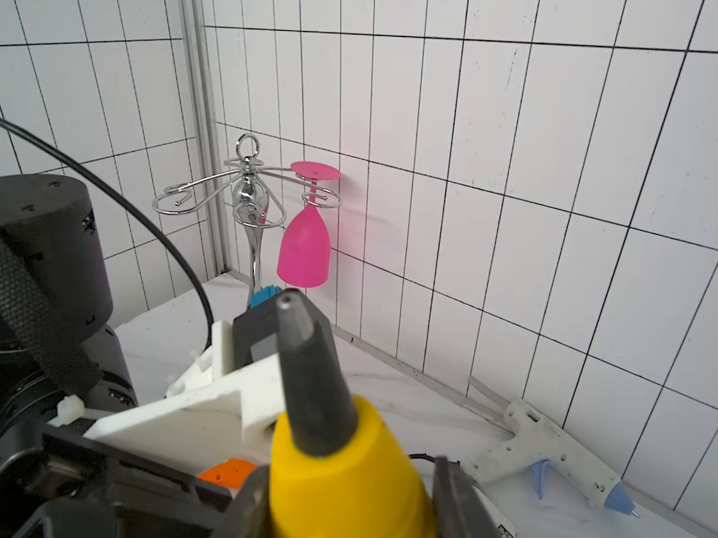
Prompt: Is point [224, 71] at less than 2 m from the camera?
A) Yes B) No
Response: A

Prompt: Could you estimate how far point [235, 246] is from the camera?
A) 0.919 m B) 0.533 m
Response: A

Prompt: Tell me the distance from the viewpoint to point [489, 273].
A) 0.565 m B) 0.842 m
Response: A

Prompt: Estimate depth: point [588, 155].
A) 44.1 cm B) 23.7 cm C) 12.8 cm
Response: A

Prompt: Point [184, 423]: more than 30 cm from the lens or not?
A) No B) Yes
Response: A

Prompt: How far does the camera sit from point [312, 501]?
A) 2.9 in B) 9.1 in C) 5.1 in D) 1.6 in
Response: A

